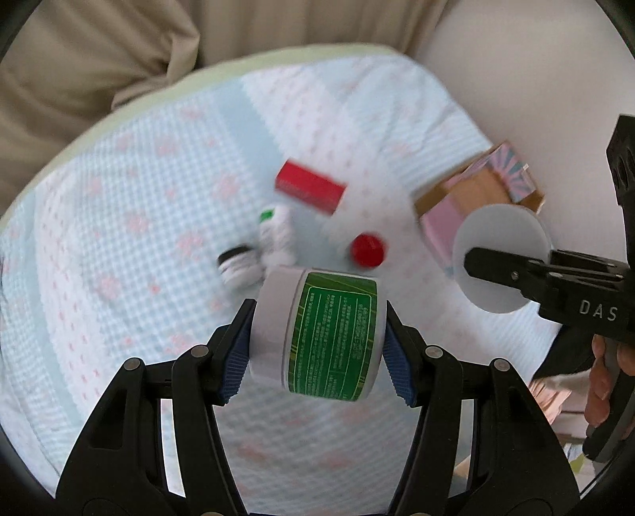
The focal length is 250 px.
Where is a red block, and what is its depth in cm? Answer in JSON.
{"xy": [314, 189], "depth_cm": 35.8}
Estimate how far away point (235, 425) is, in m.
0.262
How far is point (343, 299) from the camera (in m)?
0.099
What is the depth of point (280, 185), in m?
0.366
